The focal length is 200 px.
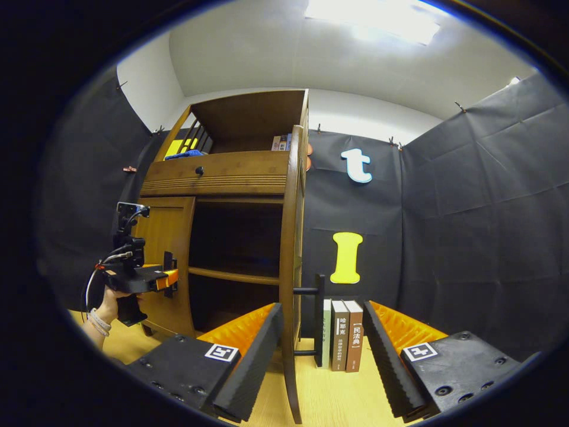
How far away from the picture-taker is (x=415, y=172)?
37.05 inches

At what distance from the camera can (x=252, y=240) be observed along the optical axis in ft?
2.726

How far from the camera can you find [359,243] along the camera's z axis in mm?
992

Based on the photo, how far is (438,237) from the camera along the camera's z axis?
683 mm

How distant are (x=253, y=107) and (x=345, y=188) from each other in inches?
29.06

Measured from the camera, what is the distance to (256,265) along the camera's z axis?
79.0cm

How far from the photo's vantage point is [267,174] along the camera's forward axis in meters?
0.490

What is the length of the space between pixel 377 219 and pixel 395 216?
0.415 ft

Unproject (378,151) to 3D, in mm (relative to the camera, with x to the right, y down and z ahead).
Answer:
(653, -517, 1172)

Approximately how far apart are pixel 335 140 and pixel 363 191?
49.0 cm

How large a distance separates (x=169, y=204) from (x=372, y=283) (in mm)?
1056

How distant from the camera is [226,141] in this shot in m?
1.054

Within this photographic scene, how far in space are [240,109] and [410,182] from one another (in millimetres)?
1097

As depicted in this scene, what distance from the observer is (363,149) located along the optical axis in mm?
1181

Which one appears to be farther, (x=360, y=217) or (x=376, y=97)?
(x=376, y=97)

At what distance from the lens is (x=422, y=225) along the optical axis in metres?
0.812

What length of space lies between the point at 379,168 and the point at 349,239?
591mm

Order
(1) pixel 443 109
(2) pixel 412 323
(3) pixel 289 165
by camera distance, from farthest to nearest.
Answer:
(1) pixel 443 109 → (3) pixel 289 165 → (2) pixel 412 323

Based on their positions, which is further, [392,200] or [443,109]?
[443,109]

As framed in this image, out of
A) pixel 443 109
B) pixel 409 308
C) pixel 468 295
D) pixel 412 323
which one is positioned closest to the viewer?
pixel 412 323

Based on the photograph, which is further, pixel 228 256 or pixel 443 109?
pixel 443 109

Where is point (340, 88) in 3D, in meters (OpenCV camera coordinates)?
(0.614, -1.848, 1.874)

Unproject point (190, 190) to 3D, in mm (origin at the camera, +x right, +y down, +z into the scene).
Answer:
(-280, -77, 507)
